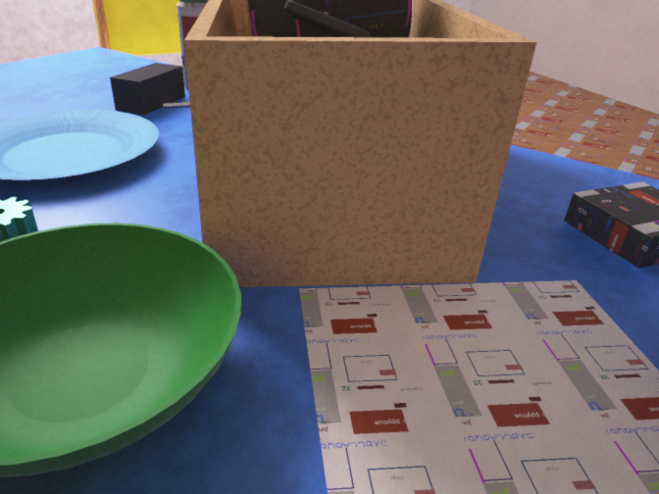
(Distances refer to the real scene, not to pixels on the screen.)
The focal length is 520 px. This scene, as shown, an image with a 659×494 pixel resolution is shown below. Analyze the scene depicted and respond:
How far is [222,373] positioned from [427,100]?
20.4cm

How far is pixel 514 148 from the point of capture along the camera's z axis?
639 mm

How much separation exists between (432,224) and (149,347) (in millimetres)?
204

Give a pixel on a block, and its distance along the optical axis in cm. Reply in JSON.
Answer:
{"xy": [147, 88], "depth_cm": 68.1}

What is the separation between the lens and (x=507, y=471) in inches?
10.25

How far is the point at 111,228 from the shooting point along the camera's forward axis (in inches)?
13.63

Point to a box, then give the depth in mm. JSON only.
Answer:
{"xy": [644, 223], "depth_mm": 427}

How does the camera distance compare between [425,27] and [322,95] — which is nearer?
[322,95]

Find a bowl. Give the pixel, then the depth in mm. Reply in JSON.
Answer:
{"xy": [45, 349], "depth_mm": 302}

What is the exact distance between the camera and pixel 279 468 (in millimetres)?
252

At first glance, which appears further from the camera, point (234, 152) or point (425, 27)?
point (425, 27)

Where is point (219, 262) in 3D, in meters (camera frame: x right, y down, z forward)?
(-0.068, 0.009, 0.316)

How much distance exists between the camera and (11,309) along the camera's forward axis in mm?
315

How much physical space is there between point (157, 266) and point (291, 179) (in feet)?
0.358

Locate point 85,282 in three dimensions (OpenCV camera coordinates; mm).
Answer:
(-166, 24, 341)

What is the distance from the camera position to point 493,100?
1.055 ft

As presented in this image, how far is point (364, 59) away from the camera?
299mm

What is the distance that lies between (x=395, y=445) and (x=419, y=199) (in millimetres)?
160

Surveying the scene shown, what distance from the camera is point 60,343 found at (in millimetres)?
307
